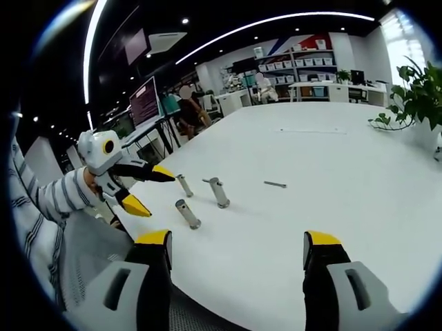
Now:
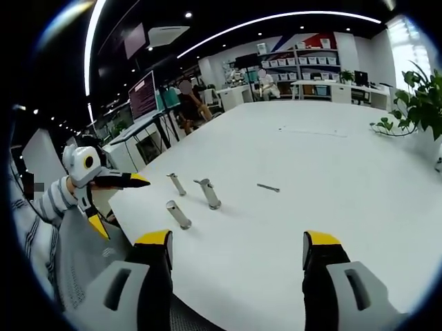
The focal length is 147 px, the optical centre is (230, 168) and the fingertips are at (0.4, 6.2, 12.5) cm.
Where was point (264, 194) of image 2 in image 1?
[271, 191]
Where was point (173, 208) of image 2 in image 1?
[183, 207]
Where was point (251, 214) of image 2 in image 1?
[259, 211]
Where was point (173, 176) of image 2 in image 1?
[181, 177]
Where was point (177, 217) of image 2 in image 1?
[186, 217]
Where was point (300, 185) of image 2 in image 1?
[304, 181]
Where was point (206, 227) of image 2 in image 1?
[215, 225]
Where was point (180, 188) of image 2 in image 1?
[187, 189]
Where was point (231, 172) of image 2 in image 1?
[238, 171]
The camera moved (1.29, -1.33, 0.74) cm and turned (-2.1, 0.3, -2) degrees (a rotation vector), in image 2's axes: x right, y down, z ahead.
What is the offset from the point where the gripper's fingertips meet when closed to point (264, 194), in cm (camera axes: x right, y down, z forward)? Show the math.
Match in image 1: (271, 191)
Lens distortion: small
Corrected for the turn = (271, 191) rotated by (2.1, -0.3, 2) degrees = (269, 187)
Shift in y = 187 - 194 = -7 px, too small to triangulate
Estimated depth ~ 28.7 cm
Right of the camera ~ 7.0 cm
Down from the camera ~ 5.1 cm
Offset = (right, down, depth) - fingertips = (7.0, 5.1, 28.7) - (0.4, 6.2, 12.5) = (6.6, -1.1, 16.2) cm
Between the fingers? no
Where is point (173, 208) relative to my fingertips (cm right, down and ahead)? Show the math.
Match in image 1: (183, 207)
Lens distortion: small
Corrected for the turn = (183, 207) rotated by (2.1, -0.3, 2) degrees = (181, 200)
Shift in x = 181 - 173 = 8 px, too small to triangulate
Estimated depth ~ 23.3 cm
Right of the camera ~ -9.7 cm
Down from the camera ~ 6.8 cm
Offset = (right, down, depth) - fingertips = (-9.7, 6.8, 23.3) - (0.4, 6.2, 12.5) = (-10.1, 0.6, 10.8) cm
Between the fingers? no
